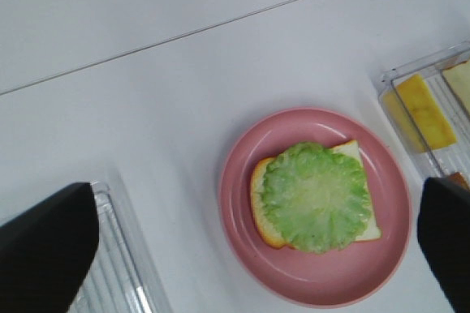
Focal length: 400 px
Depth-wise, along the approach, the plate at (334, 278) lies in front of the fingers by 22.7cm.
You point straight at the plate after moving 8.4cm to the right and 24.9cm down.
